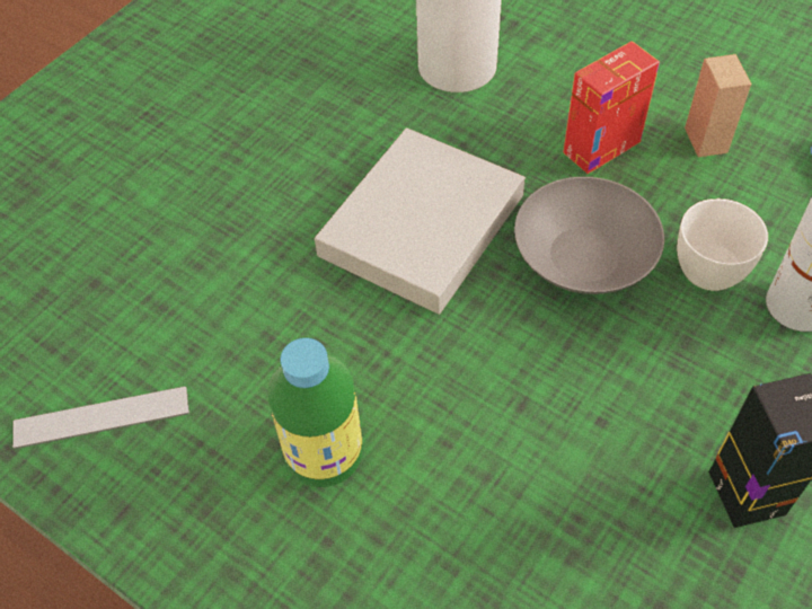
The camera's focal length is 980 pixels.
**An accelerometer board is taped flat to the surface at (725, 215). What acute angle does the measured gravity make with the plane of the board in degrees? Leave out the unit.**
5

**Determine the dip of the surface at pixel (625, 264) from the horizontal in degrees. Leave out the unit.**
32

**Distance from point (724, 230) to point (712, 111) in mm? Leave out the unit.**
110

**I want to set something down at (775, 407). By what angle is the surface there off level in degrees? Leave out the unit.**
0

